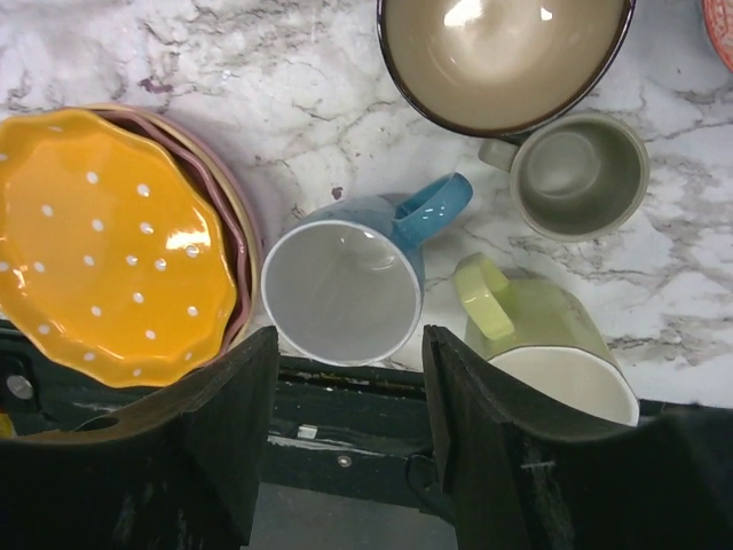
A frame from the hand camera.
(1) What's the distance from my viewpoint to the surface at 239,482? [cm]
Solution: 10.7 centimetres
(2) Estimate the camera's range to the surface at 687,70. [cm]
Solution: 24.6 centimetres
(3) distance from camera to the surface at 710,100? [cm]
Solution: 24.9 centimetres
